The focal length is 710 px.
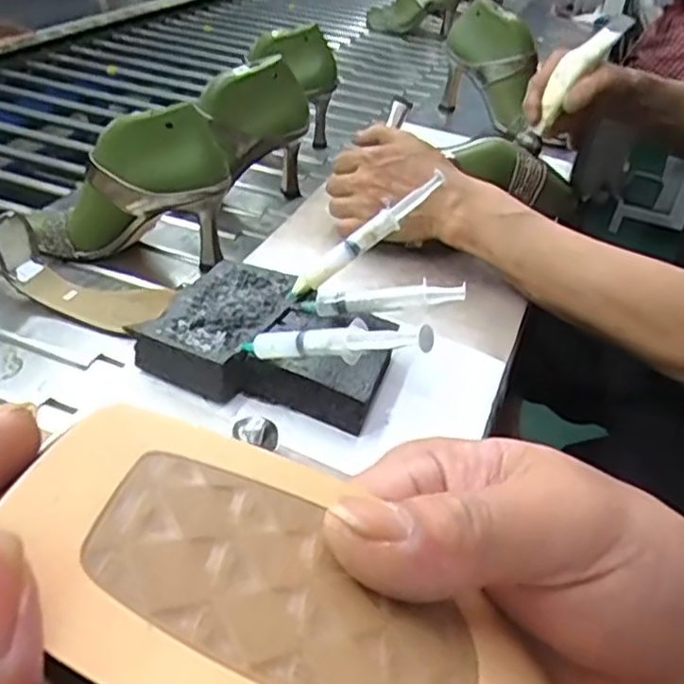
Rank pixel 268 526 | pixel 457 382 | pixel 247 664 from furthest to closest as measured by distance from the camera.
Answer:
1. pixel 457 382
2. pixel 268 526
3. pixel 247 664

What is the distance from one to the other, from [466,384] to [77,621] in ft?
1.587

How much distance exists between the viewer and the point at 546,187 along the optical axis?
0.711 metres

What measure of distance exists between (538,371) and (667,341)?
19.87 inches

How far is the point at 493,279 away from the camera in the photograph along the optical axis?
659mm

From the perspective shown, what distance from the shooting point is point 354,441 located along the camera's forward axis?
0.468m

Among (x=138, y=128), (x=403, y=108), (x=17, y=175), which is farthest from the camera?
(x=17, y=175)

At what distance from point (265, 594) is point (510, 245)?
0.512 meters

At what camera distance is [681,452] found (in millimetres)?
728

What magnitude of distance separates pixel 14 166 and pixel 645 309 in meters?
0.753

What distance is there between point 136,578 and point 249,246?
677mm

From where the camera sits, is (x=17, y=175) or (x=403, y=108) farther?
(x=17, y=175)

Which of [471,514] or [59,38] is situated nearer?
[471,514]

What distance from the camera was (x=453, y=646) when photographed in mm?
148

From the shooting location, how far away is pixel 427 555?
147 millimetres

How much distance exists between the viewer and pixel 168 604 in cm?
11.5

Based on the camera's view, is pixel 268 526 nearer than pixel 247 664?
No

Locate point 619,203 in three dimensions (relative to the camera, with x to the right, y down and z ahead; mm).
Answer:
(963, -481, 2454)

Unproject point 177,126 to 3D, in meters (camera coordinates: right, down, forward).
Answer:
(-0.150, -0.196, 0.641)

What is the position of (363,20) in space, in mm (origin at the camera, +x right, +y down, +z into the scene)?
(55, -836, 1838)

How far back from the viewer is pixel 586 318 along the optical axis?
583mm

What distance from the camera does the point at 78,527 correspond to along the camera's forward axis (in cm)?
11.5

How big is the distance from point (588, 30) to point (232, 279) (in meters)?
1.739
